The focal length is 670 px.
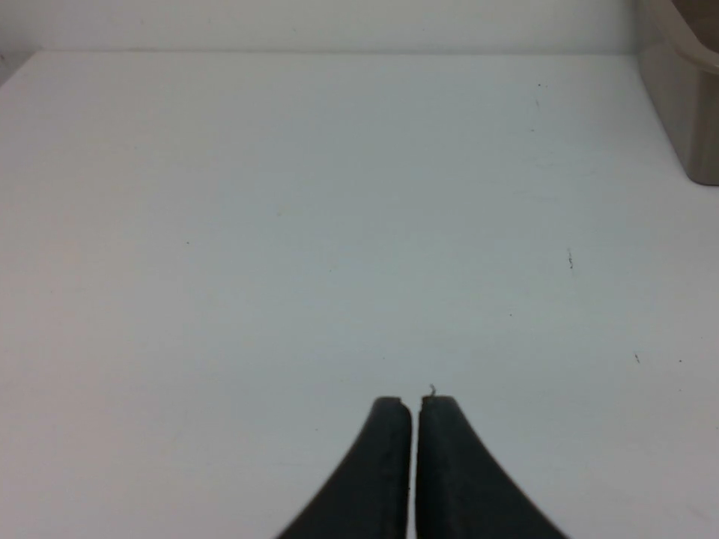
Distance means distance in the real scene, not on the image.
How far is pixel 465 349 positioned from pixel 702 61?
0.191 metres

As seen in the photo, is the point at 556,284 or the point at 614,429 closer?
the point at 614,429

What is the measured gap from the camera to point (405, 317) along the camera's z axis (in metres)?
0.320

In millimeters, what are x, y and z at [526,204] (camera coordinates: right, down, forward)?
(95, -37, 380)

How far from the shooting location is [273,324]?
32.3 centimetres

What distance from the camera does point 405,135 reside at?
1.446ft

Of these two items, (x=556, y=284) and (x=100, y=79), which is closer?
(x=556, y=284)

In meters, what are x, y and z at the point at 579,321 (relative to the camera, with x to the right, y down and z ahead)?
(0.103, 0.025, 0.313)

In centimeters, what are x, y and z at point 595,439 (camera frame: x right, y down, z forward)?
(9.4, 6.8, 26.6)

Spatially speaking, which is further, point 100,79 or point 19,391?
point 100,79

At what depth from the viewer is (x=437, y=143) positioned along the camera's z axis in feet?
1.416

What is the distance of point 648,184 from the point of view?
39.1cm

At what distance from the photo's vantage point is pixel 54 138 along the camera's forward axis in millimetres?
456

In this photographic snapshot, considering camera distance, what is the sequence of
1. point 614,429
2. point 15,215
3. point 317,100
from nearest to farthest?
point 614,429 → point 15,215 → point 317,100

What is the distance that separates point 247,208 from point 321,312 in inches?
3.77

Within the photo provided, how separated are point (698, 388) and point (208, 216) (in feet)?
0.867

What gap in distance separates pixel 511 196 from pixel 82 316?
0.236 m

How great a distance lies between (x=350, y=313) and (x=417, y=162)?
0.133 m

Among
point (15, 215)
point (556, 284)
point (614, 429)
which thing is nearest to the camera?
point (614, 429)

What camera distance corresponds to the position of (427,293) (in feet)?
1.088

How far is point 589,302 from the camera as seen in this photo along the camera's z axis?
32.2cm

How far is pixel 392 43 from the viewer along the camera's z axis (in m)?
0.554

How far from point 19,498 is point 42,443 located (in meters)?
0.024
